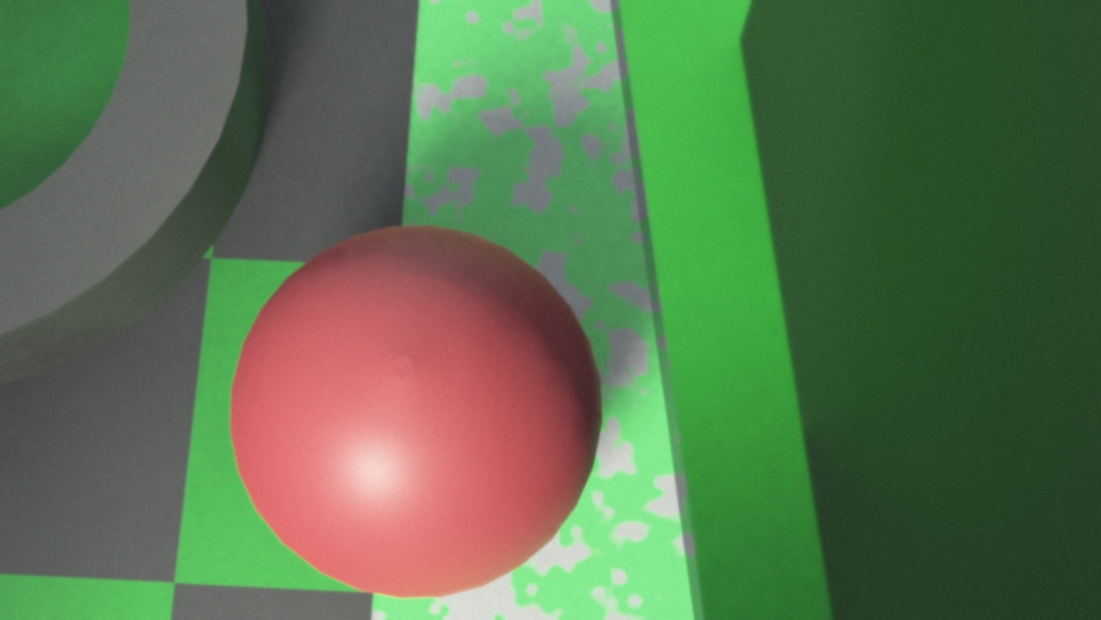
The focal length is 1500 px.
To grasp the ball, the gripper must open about 0.054 m.
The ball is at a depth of 0.202 m.
